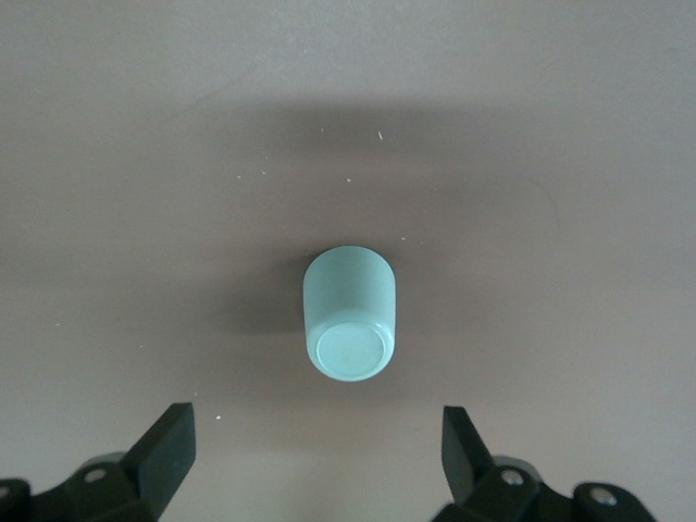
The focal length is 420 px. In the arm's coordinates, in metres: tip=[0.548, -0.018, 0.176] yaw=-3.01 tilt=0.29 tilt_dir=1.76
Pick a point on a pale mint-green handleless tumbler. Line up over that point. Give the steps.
Pale mint-green handleless tumbler: at (348, 313)
Where the gripper would land: (330, 251)
Gap right in the picture ≈ 0.012 m
Gap up in the picture ≈ -0.012 m
Picture right, in the arm's axes = (cos(yaw), sin(yaw)) = (cos(-3.01), sin(-3.01)) = (-0.991, -0.131)
Picture up, in the arm's axes = (-sin(yaw), cos(yaw)) = (0.131, -0.991)
Move = gap right × picture right + gap up × picture up = 0.012 × (-0.991, -0.131) + (-0.012) × (0.131, -0.991) = (-0.013, 0.010) m
New position = tip + move = (0.548, -0.018) + (-0.013, 0.010) = (0.535, -0.008) m
Length of the move = √((-0.013)² + 0.010²) = 0.016 m
Lined up to begin with (within 0.02 m)? 0.016 < 0.02, so yes
